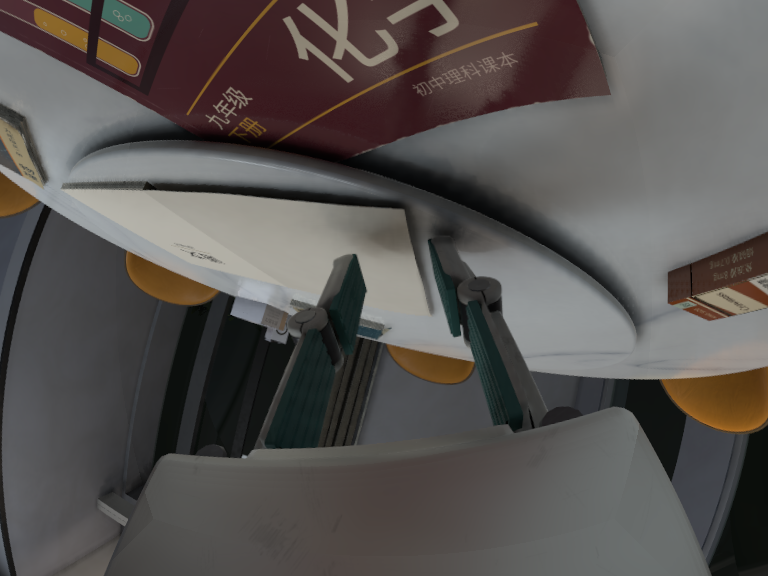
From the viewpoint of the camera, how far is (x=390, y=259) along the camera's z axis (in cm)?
21.8

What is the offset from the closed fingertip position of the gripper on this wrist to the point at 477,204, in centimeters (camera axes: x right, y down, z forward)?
(4.5, -4.2, 0.7)

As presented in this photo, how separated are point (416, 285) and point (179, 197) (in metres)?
0.19

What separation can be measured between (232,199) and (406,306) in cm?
21.9

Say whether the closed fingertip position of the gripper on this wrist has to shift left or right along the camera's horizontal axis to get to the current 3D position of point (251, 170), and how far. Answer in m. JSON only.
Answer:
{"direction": "left", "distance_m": 0.074}

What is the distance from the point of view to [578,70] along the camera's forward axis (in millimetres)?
72

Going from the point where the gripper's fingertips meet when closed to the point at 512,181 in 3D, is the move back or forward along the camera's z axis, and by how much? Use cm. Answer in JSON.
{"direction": "back", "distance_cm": 2.3}

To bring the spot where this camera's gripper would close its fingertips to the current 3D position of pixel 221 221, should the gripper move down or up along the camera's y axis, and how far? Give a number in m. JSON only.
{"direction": "up", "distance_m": 0.045}

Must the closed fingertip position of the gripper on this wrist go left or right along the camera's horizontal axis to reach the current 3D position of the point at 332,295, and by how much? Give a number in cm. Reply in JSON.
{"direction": "left", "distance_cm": 2.9}

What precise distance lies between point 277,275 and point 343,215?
234 millimetres

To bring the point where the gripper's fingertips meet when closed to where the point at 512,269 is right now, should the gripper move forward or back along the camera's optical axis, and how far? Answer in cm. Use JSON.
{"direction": "forward", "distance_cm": 2.6}

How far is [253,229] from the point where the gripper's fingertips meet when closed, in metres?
0.12

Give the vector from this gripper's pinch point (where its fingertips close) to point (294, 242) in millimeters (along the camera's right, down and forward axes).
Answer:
(-70, -28, 62)

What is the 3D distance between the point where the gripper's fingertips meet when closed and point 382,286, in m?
0.12

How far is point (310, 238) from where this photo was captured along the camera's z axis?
21.7 cm

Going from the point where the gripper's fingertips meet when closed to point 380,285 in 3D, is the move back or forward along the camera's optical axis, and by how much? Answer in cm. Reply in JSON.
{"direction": "forward", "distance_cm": 12.2}

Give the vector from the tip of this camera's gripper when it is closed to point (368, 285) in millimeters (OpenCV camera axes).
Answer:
(-20, 2, 134)

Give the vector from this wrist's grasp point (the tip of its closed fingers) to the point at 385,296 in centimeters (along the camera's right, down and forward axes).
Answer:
(-0.5, 1.2, 16.1)

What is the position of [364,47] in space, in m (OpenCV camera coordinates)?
(-0.006, -0.076, 0.089)

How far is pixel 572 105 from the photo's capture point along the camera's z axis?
9.3cm
